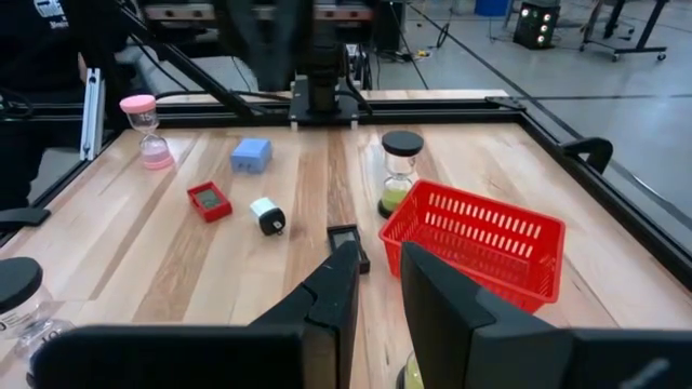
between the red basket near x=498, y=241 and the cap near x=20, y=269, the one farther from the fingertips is the red basket.
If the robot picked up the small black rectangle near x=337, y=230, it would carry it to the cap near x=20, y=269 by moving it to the left in the frame.
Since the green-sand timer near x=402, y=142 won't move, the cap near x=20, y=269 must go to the right in the image to meet it.
